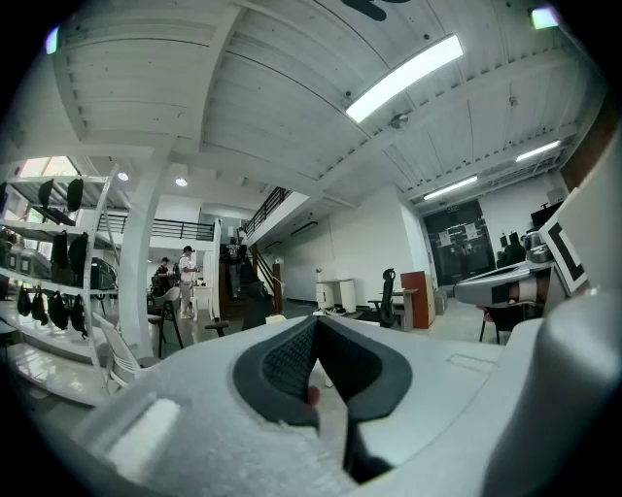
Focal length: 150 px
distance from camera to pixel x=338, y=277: 3.73 m
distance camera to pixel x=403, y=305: 2.02 m
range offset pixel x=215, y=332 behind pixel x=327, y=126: 0.45 m
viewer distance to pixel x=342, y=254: 3.69 m
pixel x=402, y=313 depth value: 2.01 m
